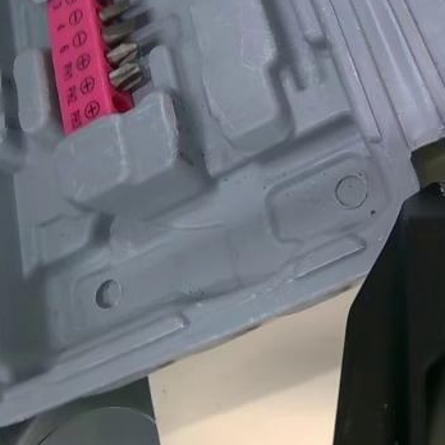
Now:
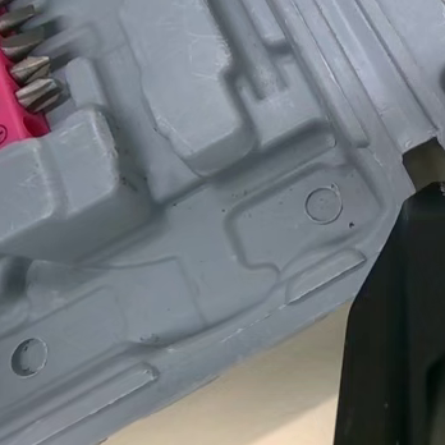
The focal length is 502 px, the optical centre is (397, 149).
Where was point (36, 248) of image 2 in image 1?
[114, 206]
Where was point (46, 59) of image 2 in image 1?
[134, 46]
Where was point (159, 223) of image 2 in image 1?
[212, 193]
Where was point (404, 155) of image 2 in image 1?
[414, 152]
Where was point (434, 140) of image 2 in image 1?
[443, 140]
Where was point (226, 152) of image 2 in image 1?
[265, 137]
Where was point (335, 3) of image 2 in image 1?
[371, 4]
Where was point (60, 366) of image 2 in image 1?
[128, 304]
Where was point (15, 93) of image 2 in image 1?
[108, 75]
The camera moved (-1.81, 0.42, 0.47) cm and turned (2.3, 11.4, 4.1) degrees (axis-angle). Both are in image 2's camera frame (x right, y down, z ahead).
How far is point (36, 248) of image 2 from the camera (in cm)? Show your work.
Match in image 1: (114, 206)
Lens distortion: too large to triangulate
Depth ≈ 10.6 cm
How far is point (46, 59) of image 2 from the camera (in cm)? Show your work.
Match in image 1: (134, 46)
Lens distortion: too large to triangulate
Depth ≈ 12.0 cm
